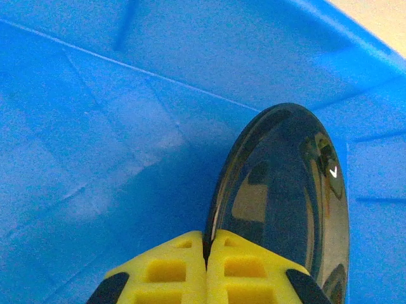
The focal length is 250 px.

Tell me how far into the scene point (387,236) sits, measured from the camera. 8.4 inches
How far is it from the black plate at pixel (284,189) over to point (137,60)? 4.7 inches
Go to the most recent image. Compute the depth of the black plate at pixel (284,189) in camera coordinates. 5.8 inches
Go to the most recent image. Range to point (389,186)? 8.6 inches
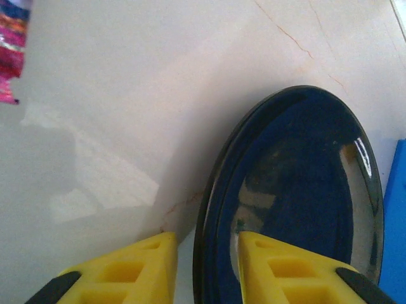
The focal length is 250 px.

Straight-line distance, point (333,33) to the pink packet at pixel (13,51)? 7.5 inches
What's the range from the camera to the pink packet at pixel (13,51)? 1.9 inches
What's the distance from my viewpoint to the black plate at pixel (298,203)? 5.3 inches
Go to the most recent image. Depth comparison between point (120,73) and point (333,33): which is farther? point (333,33)
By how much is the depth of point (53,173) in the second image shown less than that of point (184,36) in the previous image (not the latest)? 2.2 inches
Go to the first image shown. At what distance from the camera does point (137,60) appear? 6.0 inches
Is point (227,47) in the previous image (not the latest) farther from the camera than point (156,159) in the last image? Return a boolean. true
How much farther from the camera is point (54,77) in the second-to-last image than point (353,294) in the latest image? 3.3 inches
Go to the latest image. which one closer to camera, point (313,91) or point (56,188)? point (56,188)
